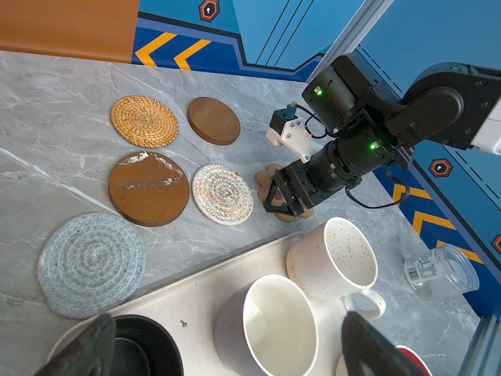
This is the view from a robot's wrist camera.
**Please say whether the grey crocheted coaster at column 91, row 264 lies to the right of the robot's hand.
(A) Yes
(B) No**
(B)

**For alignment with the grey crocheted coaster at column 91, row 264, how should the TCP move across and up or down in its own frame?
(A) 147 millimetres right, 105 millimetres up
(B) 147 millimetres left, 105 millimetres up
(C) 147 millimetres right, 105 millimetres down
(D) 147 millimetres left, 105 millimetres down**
(D)

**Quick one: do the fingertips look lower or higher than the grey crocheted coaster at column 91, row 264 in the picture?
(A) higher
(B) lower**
(B)

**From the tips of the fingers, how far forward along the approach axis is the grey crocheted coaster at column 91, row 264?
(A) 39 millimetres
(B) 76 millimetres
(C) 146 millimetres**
(C)

